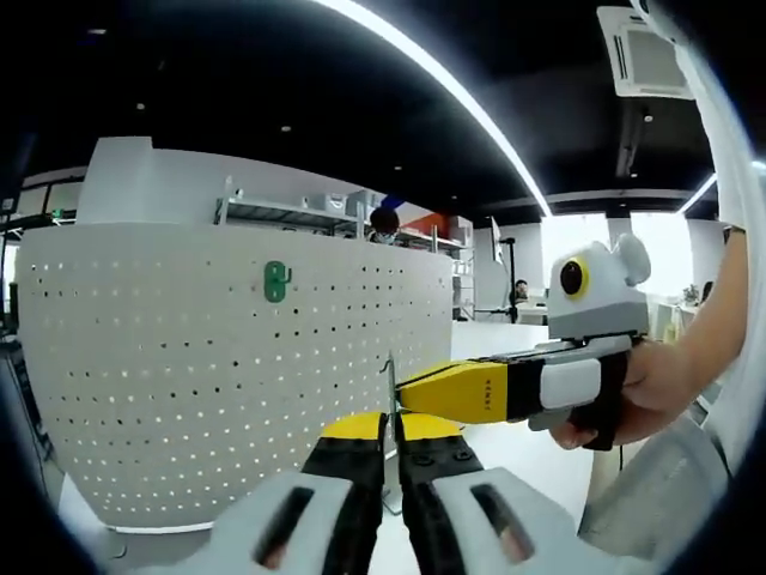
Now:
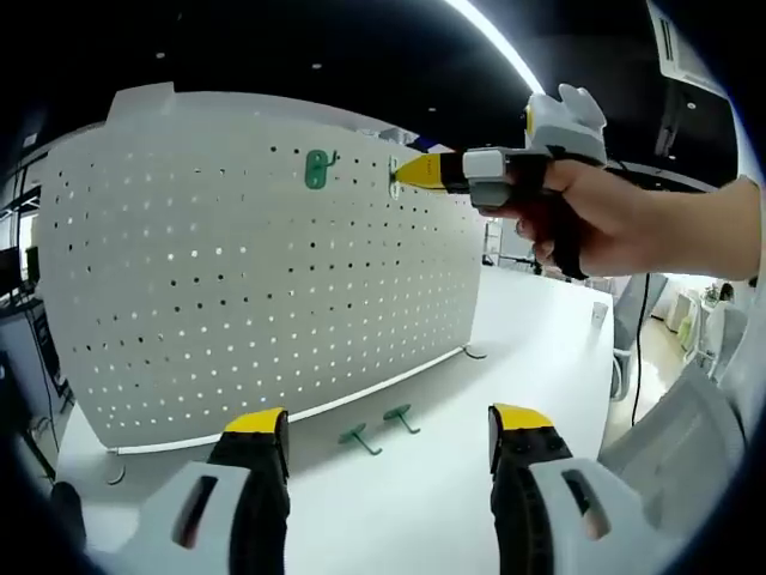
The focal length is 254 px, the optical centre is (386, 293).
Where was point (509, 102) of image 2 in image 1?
[472, 153]
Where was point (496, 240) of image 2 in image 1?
[469, 291]
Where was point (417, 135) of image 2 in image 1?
[384, 195]
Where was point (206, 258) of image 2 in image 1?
[179, 357]
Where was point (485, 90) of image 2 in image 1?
[448, 143]
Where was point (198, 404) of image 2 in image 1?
[183, 483]
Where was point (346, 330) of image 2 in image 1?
[318, 412]
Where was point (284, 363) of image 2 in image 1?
[260, 447]
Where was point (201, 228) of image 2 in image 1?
[172, 329]
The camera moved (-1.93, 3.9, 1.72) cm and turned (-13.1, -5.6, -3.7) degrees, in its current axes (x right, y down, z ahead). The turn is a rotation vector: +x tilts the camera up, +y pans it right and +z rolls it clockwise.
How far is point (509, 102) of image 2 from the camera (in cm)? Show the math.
Match in image 1: (472, 153)
Lens distortion: too large to triangulate
Depth: about 232.0 cm
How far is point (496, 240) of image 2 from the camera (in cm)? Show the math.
Match in image 1: (469, 291)
Lens distortion: too large to triangulate
Depth: about 440.6 cm
